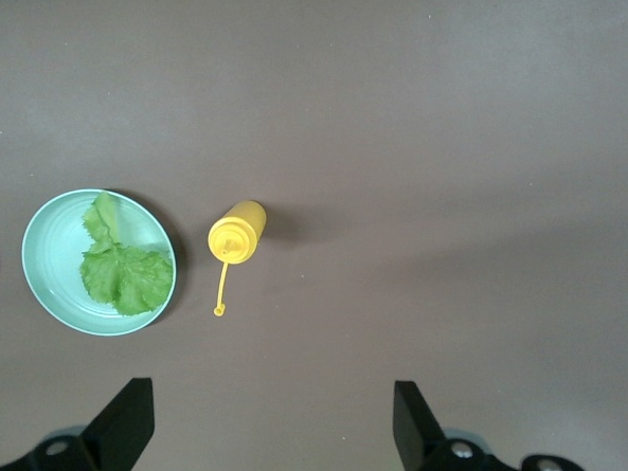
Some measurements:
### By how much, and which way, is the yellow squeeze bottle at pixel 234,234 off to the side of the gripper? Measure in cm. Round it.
5 left

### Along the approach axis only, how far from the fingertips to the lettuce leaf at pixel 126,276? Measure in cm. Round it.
38

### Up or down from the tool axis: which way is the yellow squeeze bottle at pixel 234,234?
up

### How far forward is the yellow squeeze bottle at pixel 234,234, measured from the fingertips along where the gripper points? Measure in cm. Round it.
24

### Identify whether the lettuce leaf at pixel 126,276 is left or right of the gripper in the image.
left

